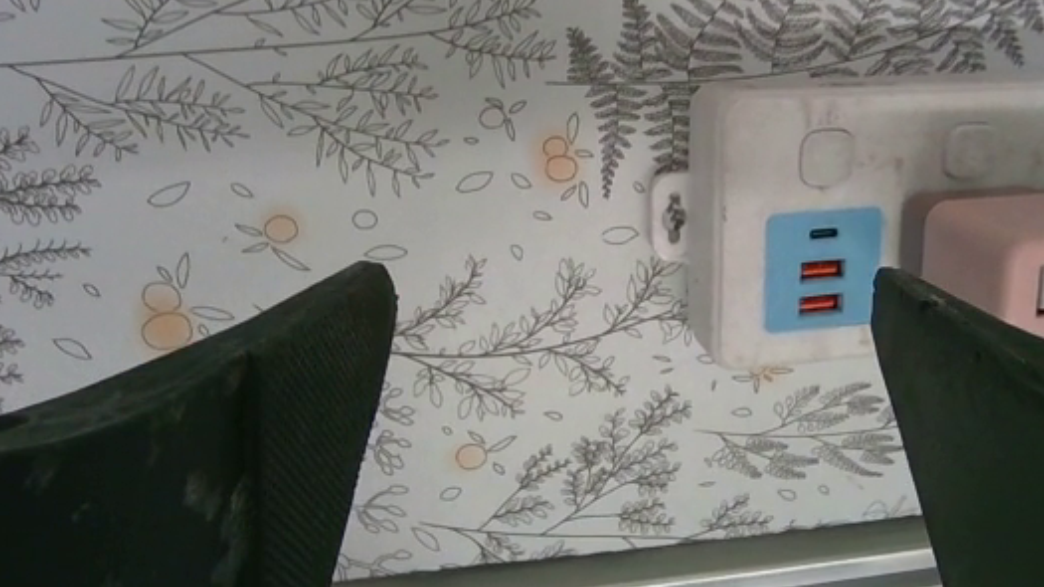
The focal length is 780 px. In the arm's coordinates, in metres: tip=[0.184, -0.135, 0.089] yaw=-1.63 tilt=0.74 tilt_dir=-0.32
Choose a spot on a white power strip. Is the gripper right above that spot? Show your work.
White power strip: pixel (778, 150)
Where the gripper would land: (570, 203)
Offset right in the picture ≈ 0.050 m
Offset up in the picture ≈ 0.018 m
Picture right, in the arm's axes = (cos(yaw), sin(yaw)) = (cos(-1.63), sin(-1.63)) = (-0.059, -0.998)
Picture up, in the arm's axes = (-sin(yaw), cos(yaw)) = (0.998, -0.059)
Move = offset right · picture right + offset up · picture up = 0.050 · (-0.059, -0.998) + 0.018 · (0.998, -0.059) = (0.015, -0.051) m
Goal = tip + move = (0.184, -0.135) + (0.015, -0.051) = (0.199, -0.186) m
Distance to move = √(0.015² + (-0.051)²) = 0.053 m
Lined up (within 0.02 m)? 0.053 ≥ 0.02, so no
